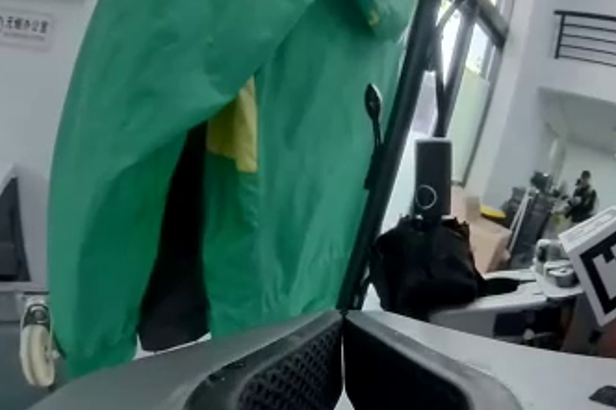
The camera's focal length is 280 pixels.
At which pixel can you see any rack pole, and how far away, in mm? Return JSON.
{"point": [397, 138], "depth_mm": 282}
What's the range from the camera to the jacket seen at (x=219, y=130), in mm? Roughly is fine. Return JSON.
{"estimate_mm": 251}
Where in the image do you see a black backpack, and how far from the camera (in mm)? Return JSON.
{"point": [425, 256], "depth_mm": 231}
